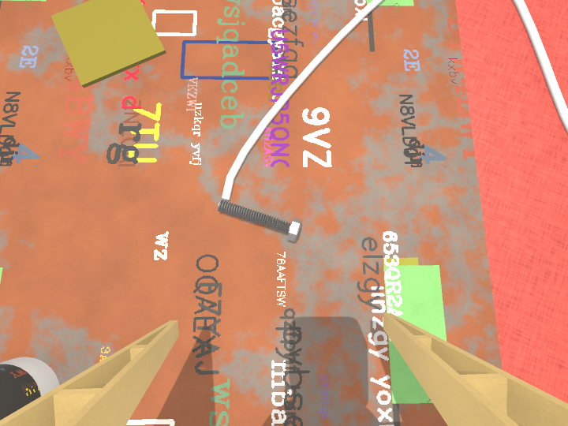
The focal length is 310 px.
Operator: Up or down in my own frame, to aim at the bolt?
Robot: Up
Operator: distance from fingertips to the tile, in cm?
Robot: 22.9 cm
Operator: Is the bolt located at the right of the gripper, in this picture?
Robot: No
Operator: The gripper must shift which way to line up with the spot at (146, 242), left or right?
Robot: Left
Operator: State the up/down offset of the spot at (16, 235) from the gripper's pointing line in the gripper's frame. (in cm)
Robot: 3.1 cm up
